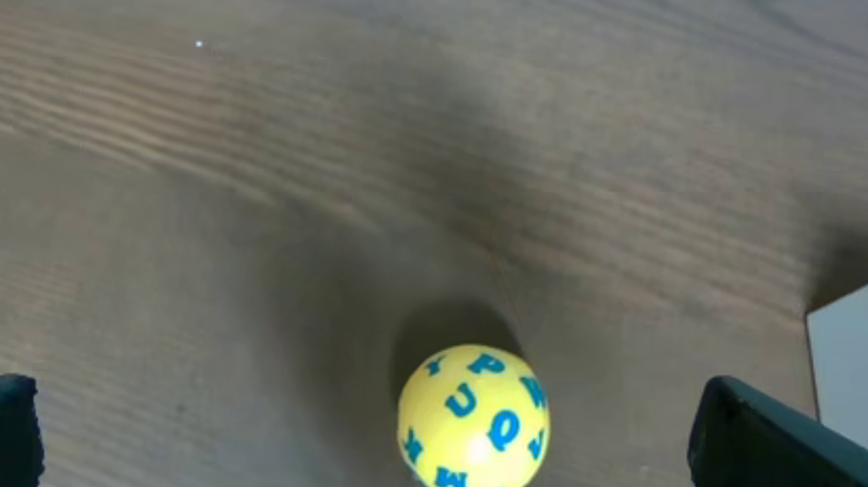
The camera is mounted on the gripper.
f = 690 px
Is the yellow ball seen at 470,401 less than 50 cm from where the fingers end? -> yes
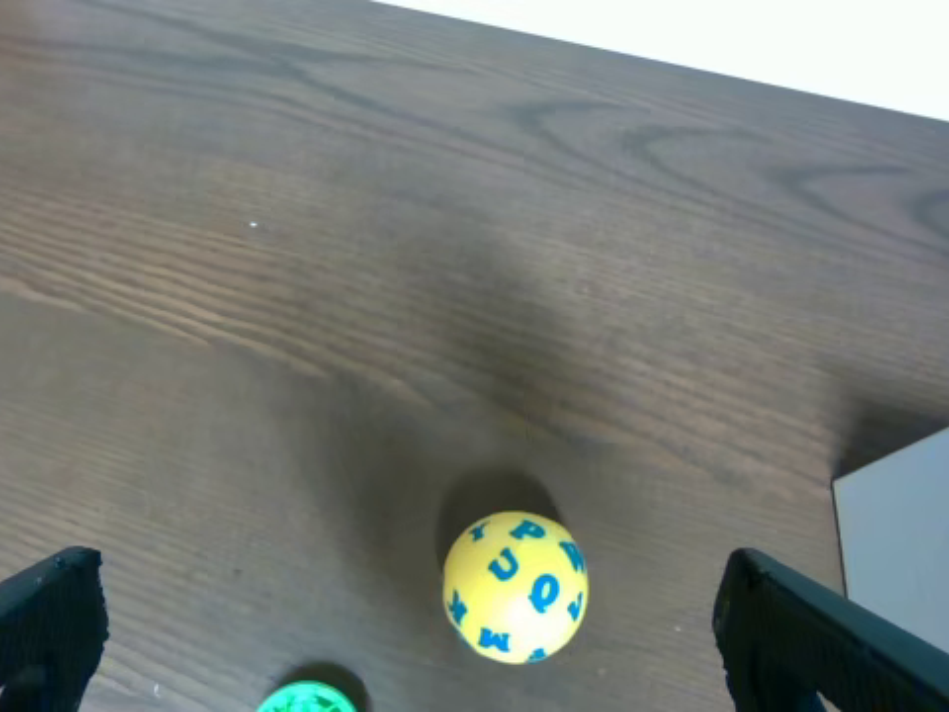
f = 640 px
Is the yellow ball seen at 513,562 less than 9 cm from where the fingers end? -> no
